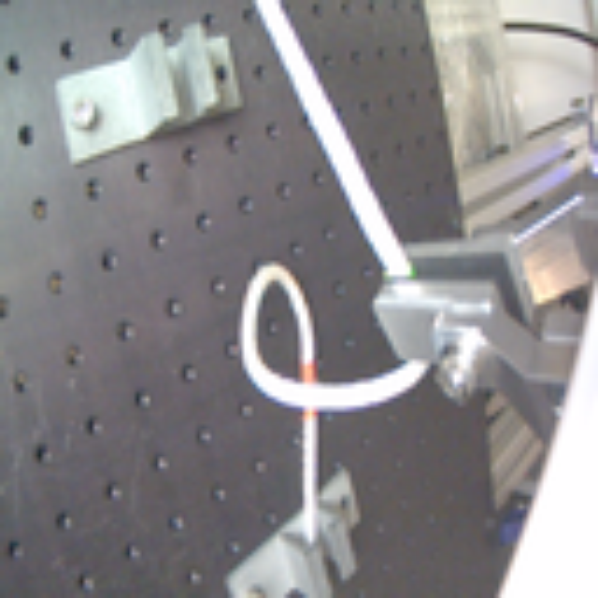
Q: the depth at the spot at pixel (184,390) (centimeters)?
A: The spot at pixel (184,390) sits about 22.9 centimeters away.
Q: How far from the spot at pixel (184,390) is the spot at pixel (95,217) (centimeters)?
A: Somewhere around 7.3 centimeters.
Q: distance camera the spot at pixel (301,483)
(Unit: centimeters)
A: 27.1 centimeters from the camera.
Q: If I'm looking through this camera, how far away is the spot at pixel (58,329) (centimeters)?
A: 19.4 centimeters.
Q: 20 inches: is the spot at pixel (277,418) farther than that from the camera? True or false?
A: False.
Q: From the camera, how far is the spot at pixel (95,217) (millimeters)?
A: I'd say 203 millimeters.
